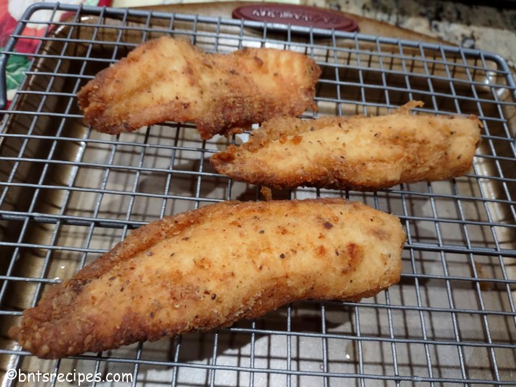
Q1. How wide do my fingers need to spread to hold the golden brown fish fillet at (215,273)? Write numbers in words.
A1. Five centimetres

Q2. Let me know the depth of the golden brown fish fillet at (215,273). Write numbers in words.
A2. Nineteen centimetres

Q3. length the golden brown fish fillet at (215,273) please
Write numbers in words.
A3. Seventeen centimetres

